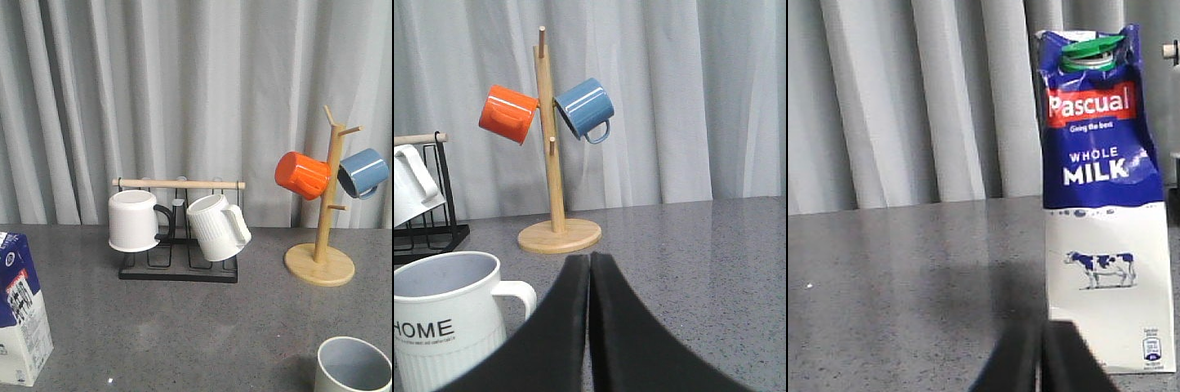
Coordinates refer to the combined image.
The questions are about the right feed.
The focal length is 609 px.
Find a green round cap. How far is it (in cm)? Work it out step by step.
Location: (1089, 49)
Endpoints: (1062, 53), (1118, 42)
Apparent size = sqrt((1118 - 1062)^2 + (53 - 42)^2) = 57 px
Actual size: about 3.0 cm
Depth = focal length * actual size / apparent size = 609 * 3.0 / 57 = 32.1 cm
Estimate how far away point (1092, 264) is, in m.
0.34
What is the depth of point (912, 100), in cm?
77.7
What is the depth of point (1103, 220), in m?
0.33
